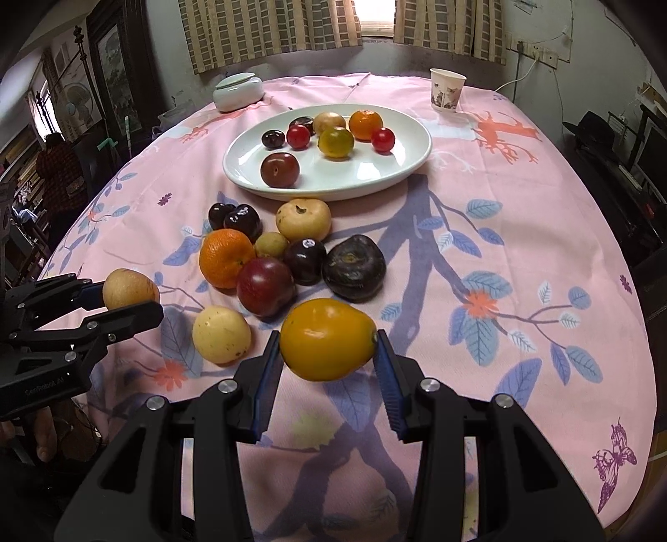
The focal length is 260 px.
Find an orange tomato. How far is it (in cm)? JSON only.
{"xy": [327, 339], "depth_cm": 9.8}
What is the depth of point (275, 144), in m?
0.32
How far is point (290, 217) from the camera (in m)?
0.20
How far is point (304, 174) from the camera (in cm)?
27.5
